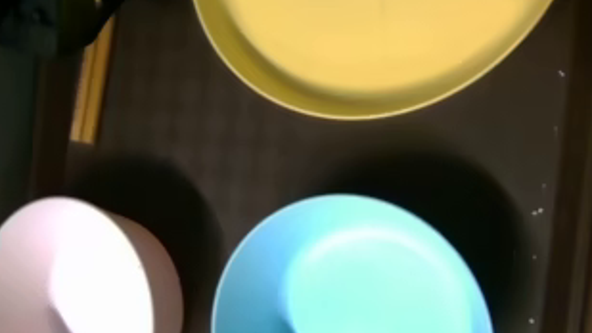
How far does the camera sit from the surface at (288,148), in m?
Somewhere near 0.318 m.
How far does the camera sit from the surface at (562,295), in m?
Somewhere near 0.264 m.
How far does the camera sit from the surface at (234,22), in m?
Somewhere near 0.324 m.
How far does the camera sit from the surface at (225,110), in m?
Somewhere near 0.334 m.
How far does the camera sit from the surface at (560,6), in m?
Somewhere near 0.273 m.
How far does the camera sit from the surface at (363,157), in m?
Somewhere near 0.303 m.
